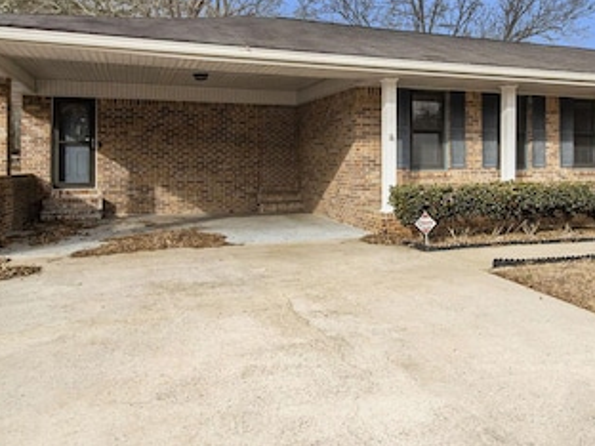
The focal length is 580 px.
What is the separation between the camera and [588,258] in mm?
6869

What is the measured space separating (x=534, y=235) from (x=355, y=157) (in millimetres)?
3092

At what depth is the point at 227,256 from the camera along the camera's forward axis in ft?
24.7

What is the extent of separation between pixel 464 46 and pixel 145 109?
6341 mm

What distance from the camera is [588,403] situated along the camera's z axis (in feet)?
9.78

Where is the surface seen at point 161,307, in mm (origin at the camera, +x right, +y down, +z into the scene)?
(-1102, 696, 5184)

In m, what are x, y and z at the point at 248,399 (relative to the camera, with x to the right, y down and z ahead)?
(-0.23, 0.93, 3.26)

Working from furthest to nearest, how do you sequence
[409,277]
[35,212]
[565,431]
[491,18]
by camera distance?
[491,18]
[35,212]
[409,277]
[565,431]

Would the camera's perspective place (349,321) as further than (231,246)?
No

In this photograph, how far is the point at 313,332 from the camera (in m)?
4.36

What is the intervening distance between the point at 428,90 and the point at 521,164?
2.32 m

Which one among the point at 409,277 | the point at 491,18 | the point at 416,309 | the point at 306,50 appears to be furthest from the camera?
the point at 491,18

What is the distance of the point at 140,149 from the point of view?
1182 cm

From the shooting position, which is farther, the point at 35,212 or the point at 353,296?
the point at 35,212

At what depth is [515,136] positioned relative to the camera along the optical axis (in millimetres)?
9857

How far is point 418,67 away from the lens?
8240mm

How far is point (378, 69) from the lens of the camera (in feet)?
26.5

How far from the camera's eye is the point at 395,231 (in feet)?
28.5

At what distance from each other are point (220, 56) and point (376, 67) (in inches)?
85.3

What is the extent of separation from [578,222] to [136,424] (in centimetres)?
857

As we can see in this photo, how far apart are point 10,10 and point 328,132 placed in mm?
13377

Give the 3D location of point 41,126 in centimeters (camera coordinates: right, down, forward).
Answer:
(-460, -181, 1141)
